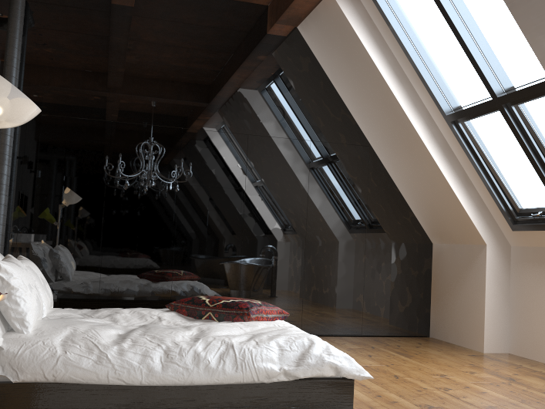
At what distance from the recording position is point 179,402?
11.4ft

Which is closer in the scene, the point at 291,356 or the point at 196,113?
the point at 291,356

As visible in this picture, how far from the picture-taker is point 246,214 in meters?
6.89

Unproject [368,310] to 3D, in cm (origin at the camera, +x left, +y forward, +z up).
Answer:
(-100, 715, -111)

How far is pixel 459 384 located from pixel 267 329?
1.50 metres

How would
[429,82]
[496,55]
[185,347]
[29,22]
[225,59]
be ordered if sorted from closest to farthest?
[185,347] < [496,55] < [429,82] < [29,22] < [225,59]

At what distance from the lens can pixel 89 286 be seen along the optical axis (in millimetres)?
6505

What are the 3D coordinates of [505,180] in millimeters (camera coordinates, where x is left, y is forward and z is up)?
(-2066, 5944, 215)

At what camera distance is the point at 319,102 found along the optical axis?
713cm

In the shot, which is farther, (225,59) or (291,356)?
(225,59)

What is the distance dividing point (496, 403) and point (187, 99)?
413 cm

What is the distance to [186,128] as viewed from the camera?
679 centimetres

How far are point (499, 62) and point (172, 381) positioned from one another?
3.33 m

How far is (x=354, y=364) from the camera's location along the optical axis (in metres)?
3.65

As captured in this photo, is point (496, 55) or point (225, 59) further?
point (225, 59)

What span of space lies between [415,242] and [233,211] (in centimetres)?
201

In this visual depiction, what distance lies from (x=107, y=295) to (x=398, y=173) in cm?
313

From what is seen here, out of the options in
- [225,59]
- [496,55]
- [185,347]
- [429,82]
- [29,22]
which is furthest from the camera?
[225,59]

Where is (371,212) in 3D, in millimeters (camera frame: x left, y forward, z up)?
(-1057, 7215, -86)

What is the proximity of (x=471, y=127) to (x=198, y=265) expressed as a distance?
2.90m

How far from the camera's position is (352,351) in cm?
604

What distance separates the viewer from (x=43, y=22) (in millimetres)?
6511

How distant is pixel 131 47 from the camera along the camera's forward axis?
22.0 ft
